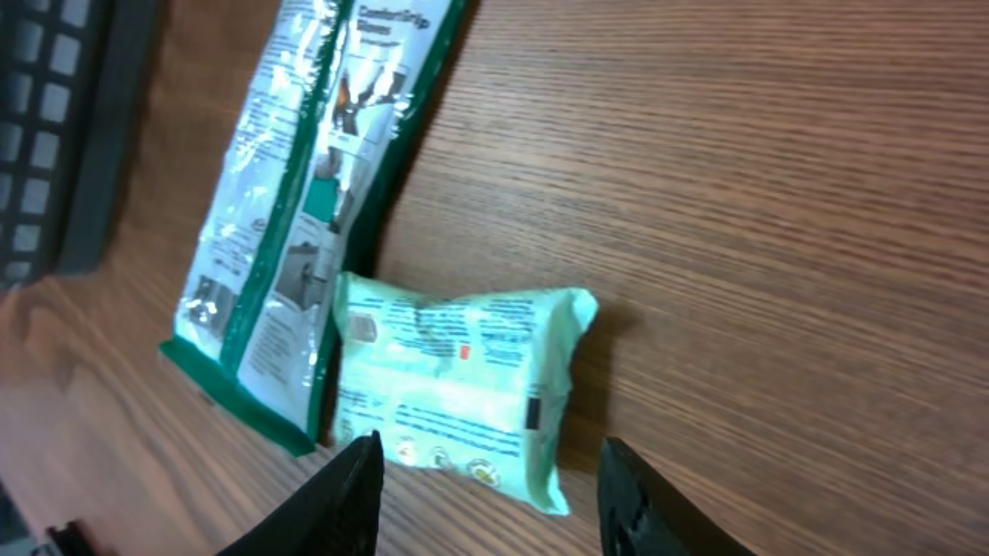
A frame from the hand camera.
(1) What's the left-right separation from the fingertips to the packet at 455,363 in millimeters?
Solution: Left: 13 mm.
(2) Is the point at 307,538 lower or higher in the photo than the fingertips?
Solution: Lower.
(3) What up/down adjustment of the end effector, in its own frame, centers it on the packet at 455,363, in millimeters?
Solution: Down: 32 mm.
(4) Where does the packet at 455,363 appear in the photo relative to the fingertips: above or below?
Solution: Above.
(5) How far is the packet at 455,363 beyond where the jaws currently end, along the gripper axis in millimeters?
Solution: 80 mm.
